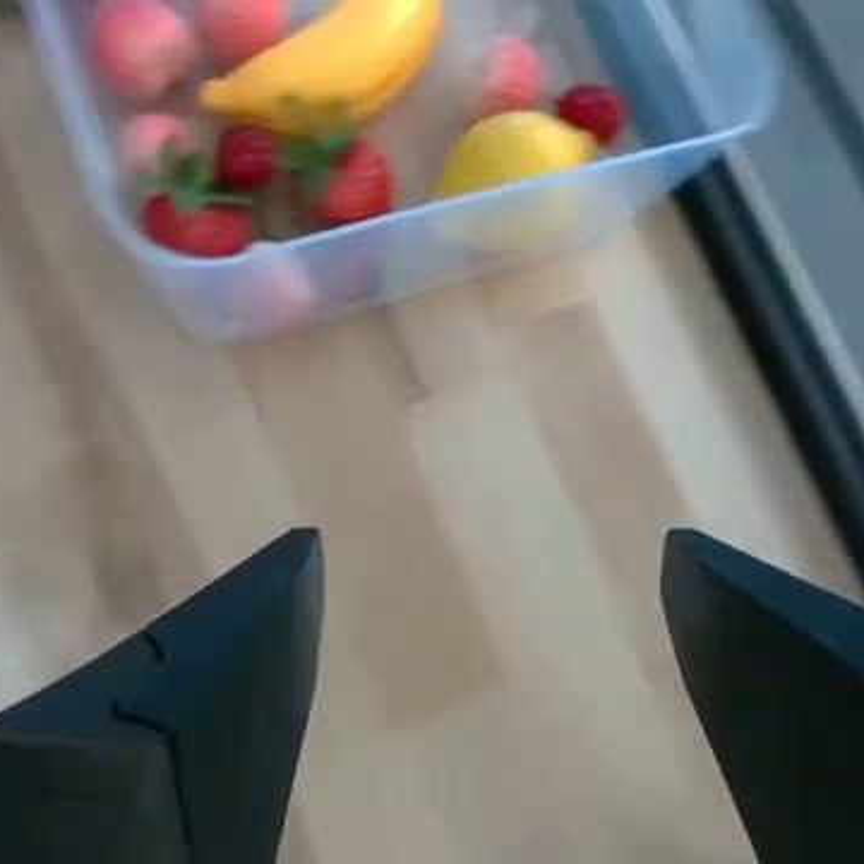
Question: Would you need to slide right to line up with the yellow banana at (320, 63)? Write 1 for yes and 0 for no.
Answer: 0

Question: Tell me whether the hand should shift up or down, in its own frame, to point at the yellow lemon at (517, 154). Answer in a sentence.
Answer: Move the gripper up.

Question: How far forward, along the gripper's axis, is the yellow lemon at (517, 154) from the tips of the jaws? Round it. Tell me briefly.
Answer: About 17cm along the axis.

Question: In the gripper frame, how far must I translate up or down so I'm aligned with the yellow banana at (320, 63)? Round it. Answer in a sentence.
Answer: Go 8cm up.

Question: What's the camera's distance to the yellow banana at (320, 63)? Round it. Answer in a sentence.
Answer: It's roughly 25cm from the lens.

